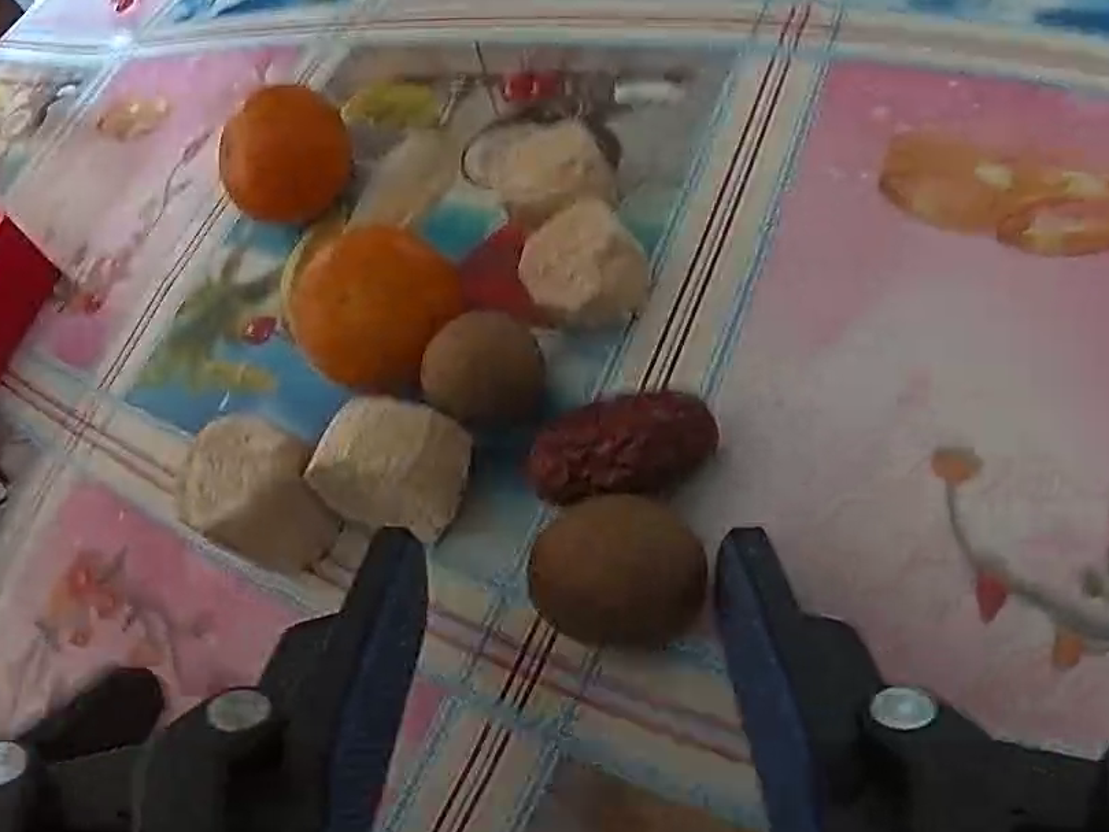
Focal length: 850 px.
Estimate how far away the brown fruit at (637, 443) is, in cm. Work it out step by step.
Physical size ≈ 3.0 cm
Edges: (528, 457), (718, 434)
Size in pixels = √((718 − 528)² + (457 − 434)²) = 191 px
Depth = focal length × physical size / size in pixels = 850 × 3.0 / 191 = 13.4 cm
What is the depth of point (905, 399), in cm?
13.3
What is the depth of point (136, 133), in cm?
27.6
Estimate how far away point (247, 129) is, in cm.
19.0
